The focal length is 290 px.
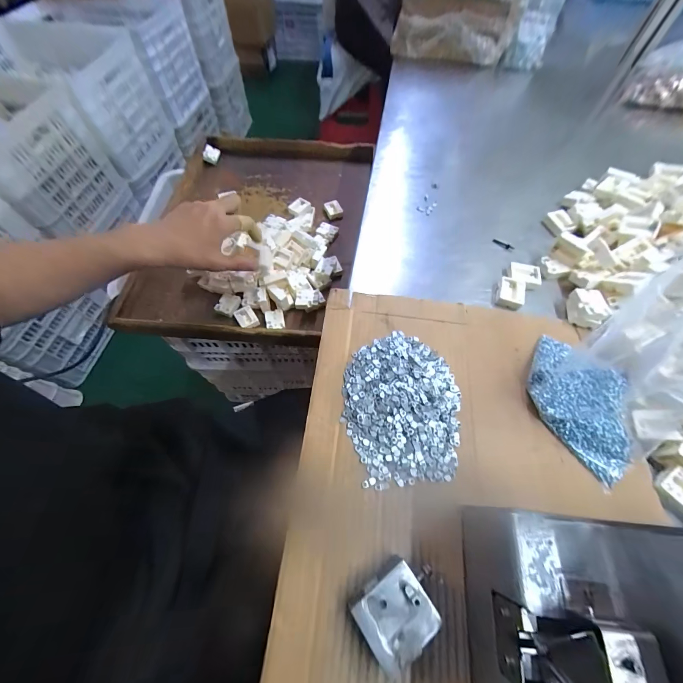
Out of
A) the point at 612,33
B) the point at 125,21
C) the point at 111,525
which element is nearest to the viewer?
the point at 111,525

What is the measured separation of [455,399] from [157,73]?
1.839 m

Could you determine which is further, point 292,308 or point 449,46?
point 449,46

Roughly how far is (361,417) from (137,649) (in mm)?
310

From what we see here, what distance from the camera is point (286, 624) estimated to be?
0.217 m

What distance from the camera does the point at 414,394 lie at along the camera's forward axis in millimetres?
277

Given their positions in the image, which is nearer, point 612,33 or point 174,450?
point 174,450

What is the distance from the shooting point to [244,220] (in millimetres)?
394

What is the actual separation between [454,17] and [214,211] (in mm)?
755

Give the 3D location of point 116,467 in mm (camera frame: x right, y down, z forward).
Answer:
(-262, 147, 342)

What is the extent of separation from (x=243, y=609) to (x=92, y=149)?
1412 mm

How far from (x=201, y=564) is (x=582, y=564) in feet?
1.195

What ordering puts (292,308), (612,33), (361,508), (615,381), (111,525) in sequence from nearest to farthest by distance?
(361,508), (615,381), (111,525), (292,308), (612,33)

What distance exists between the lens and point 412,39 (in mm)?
663

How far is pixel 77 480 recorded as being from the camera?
32.7 centimetres

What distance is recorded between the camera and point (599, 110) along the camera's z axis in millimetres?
722

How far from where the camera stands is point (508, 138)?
68.8 cm

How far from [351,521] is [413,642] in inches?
3.19

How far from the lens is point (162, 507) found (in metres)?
0.347

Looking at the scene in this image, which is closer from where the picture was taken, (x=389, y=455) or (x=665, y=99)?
(x=389, y=455)

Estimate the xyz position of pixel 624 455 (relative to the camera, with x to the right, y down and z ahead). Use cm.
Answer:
(25.4, 10.2, 26.4)

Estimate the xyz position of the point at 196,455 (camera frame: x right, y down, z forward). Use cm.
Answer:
(-18.4, 14.4, 37.2)

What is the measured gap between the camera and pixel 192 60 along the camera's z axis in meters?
1.485
